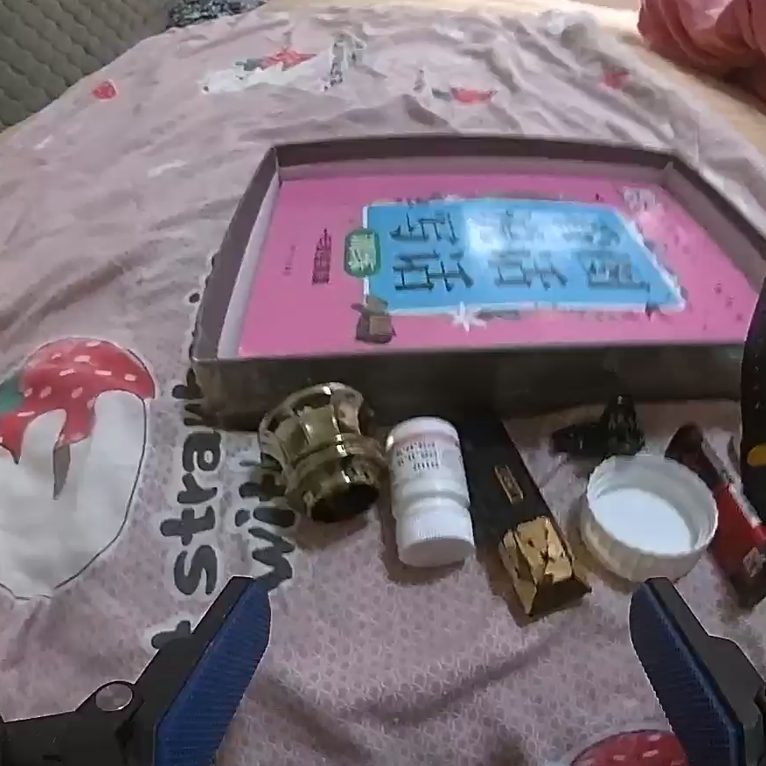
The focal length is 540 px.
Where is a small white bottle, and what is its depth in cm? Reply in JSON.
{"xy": [431, 517], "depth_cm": 16.8}
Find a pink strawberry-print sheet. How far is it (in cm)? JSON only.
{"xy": [412, 737], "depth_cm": 14.3}
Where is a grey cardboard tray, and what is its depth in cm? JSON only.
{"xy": [543, 379], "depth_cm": 20.9}
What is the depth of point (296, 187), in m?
0.33
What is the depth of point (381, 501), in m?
0.19
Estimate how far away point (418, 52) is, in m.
0.55
